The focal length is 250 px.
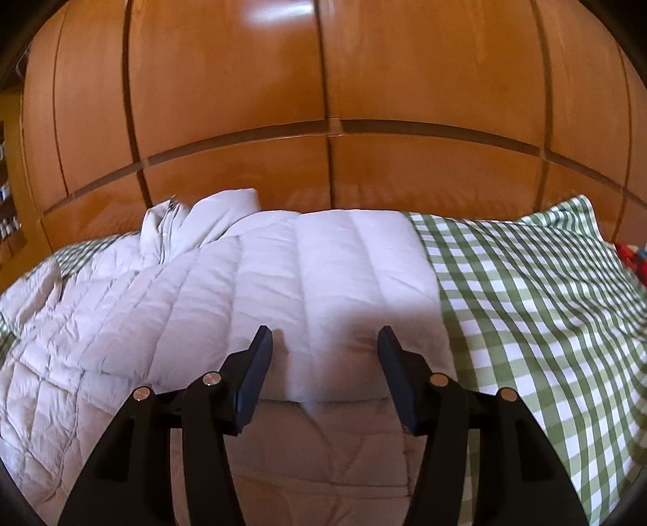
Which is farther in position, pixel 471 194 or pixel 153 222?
pixel 471 194

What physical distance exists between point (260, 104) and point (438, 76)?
0.924ft

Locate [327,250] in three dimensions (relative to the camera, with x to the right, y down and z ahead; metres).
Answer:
(0.003, -0.013, 0.167)

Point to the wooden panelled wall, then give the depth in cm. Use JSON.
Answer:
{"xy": [324, 101], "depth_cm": 31.2}

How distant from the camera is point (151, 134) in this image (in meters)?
0.34

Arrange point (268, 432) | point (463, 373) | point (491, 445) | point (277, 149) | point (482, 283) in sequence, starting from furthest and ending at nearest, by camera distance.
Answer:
point (277, 149), point (482, 283), point (463, 373), point (268, 432), point (491, 445)

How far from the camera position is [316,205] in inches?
16.12

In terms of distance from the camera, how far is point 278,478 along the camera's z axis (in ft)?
0.26

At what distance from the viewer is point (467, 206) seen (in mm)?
375

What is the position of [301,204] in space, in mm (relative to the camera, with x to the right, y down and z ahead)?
(-38, -111, 410)

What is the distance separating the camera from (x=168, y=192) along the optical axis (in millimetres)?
416

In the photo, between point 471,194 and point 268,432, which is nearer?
point 268,432

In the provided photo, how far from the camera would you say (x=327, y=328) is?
12.6 cm

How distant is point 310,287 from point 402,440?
99mm

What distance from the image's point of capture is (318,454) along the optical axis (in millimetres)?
89

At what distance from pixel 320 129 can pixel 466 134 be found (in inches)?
9.25

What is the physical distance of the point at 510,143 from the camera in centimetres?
29.4

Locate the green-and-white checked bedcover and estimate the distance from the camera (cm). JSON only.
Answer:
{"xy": [534, 291], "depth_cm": 18.5}

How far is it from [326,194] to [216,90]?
266 millimetres

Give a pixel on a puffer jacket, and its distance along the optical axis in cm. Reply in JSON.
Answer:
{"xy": [251, 291], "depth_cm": 15.0}
